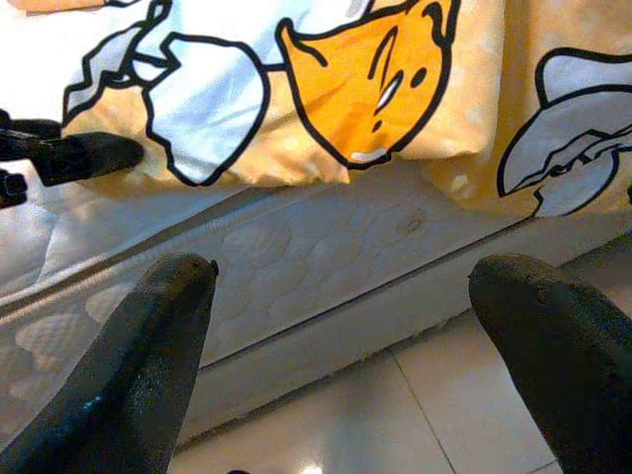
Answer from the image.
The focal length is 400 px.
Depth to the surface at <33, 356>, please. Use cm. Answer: 36.5 cm
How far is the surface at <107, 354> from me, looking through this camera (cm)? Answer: 6.2 cm
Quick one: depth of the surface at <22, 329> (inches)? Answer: 13.3 in
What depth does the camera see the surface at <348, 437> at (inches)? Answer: 26.5 in
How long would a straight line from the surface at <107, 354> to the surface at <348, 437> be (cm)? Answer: 69.8 cm
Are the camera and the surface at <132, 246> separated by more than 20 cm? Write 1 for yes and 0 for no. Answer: 1
